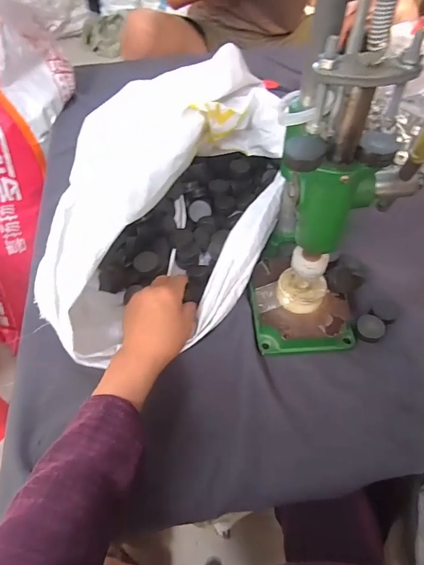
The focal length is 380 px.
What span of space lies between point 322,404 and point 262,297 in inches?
5.46

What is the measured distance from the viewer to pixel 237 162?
0.59 meters

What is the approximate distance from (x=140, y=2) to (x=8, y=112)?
6.391ft

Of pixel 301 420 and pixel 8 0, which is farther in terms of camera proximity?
pixel 8 0

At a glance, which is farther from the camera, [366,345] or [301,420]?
[366,345]

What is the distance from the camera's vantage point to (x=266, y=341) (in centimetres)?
45.5

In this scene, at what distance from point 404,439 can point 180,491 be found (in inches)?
9.17

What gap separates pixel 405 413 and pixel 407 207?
14.20 inches

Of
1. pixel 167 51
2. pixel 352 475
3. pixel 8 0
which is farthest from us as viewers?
pixel 167 51

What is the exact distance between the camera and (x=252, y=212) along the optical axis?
0.48 metres

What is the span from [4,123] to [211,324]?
23.10 inches

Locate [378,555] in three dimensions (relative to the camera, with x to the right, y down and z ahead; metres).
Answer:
(0.189, 0.310, 0.425)

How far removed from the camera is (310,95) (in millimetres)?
373

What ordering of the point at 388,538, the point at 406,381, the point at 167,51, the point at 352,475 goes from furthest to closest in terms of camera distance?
the point at 167,51, the point at 388,538, the point at 406,381, the point at 352,475

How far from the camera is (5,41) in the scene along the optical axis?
0.66m

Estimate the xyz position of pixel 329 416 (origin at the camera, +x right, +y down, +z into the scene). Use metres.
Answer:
(0.125, 0.142, 0.398)

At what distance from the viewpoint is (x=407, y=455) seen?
381 millimetres

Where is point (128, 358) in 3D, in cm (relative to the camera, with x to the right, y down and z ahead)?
(-8.2, 7.6, 37.1)

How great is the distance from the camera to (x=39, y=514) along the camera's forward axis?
279mm

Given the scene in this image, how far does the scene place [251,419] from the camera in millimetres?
398

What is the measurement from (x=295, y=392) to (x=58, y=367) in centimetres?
27.2

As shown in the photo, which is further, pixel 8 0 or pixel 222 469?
pixel 8 0

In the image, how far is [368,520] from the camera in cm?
43.8
